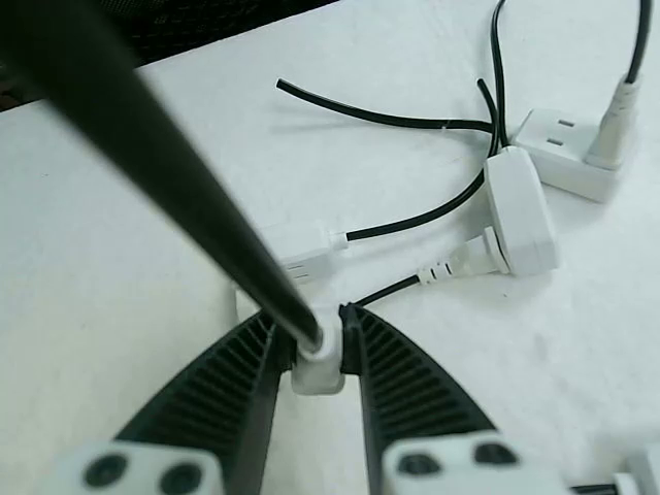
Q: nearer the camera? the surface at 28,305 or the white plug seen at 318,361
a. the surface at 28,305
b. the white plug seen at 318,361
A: b
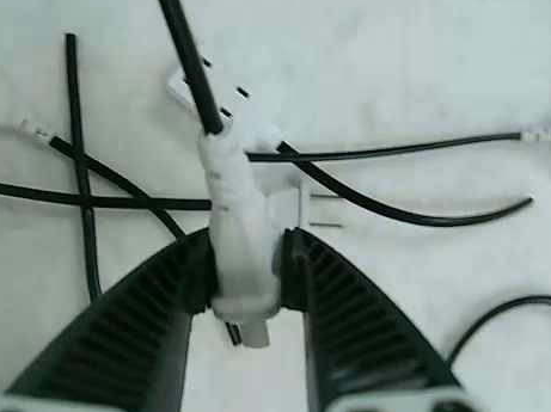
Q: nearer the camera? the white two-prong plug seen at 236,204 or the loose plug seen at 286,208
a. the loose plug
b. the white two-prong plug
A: b
